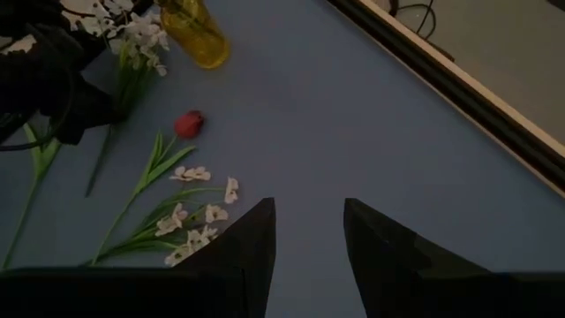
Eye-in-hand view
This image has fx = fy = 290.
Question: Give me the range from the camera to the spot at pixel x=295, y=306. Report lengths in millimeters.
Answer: around 350 mm

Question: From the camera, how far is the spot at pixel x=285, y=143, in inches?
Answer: around 15.8 in

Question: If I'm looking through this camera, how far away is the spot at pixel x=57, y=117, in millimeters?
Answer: around 348 mm

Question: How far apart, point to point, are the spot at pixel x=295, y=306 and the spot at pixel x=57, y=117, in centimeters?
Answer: around 37.2 cm

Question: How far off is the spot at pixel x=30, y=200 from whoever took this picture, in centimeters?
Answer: around 47.9 cm

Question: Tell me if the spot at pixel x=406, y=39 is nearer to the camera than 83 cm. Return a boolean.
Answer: true

